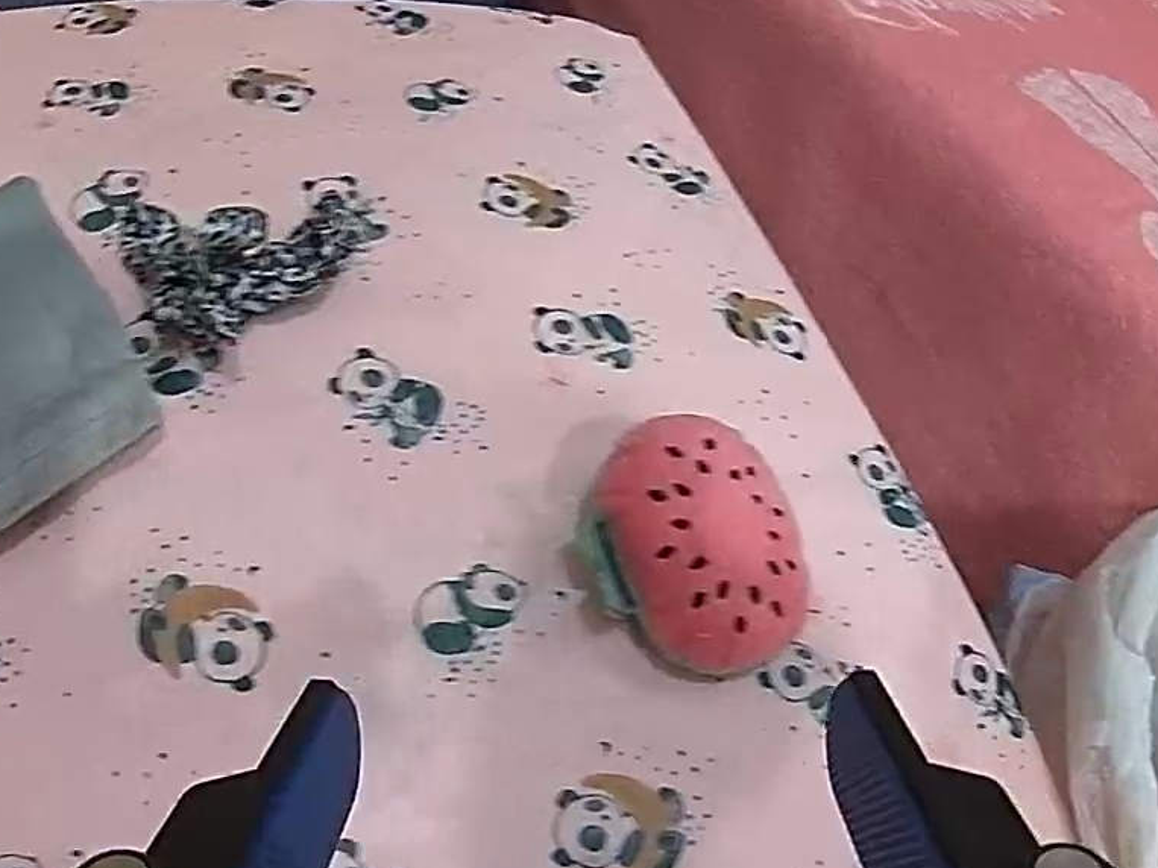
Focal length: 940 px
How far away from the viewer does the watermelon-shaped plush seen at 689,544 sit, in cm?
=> 24.4 cm.
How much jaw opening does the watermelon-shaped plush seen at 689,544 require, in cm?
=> 5.7 cm.
